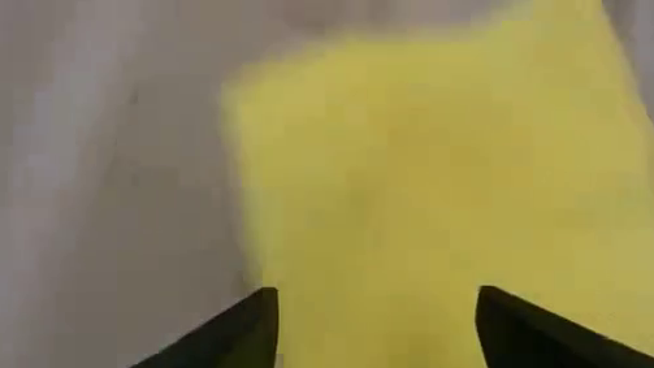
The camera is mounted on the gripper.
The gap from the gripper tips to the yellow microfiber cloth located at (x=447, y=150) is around 7.6 centimetres.
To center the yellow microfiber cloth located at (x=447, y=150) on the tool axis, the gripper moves 2.9 centimetres to the right and 3.1 centimetres up.
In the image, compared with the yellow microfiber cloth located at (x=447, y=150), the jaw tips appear lower.
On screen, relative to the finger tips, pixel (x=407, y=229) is higher.
